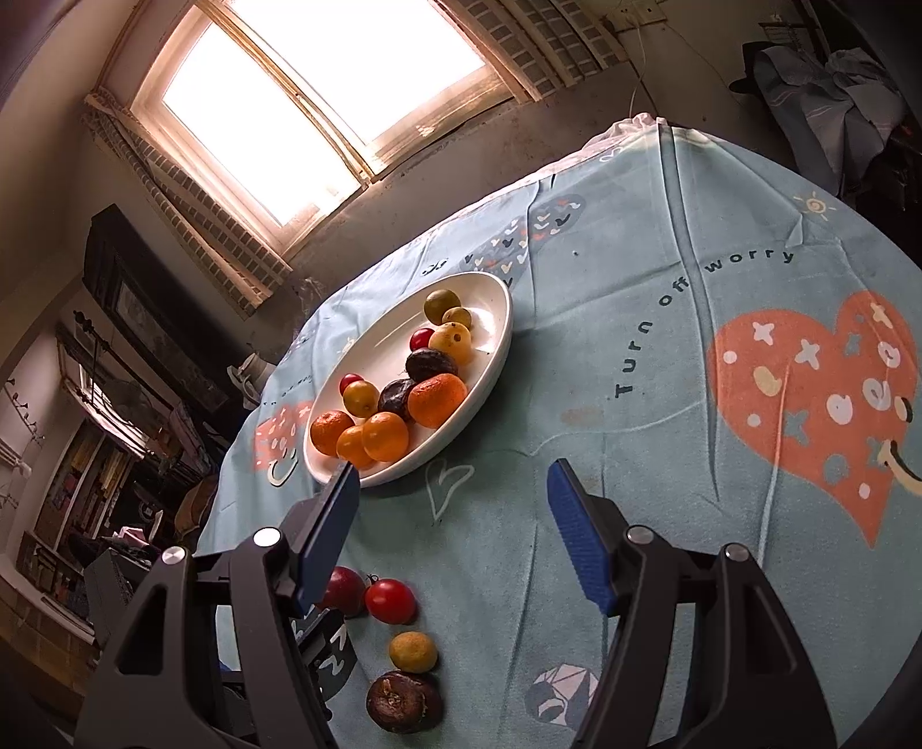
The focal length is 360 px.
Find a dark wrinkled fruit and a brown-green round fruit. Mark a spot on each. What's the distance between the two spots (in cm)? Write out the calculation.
Dark wrinkled fruit: at (427, 362), depth ≈ 28.0 cm
Brown-green round fruit: at (439, 300), depth ≈ 35.7 cm
Gap in the image plane ≈ 6.7 cm
Depth gap = 35.7 - 28.0 = 7.7 cm
Total distance = √(gap in the image plane² + depth gap²) = √(6.7² + 7.7²) = 10.2 cm
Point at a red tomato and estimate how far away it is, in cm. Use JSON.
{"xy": [389, 599], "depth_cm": 17.8}
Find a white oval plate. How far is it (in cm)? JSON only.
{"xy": [379, 355], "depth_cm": 42.3}
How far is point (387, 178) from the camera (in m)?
1.007
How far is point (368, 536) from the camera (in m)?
0.252
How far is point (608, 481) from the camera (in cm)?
16.6
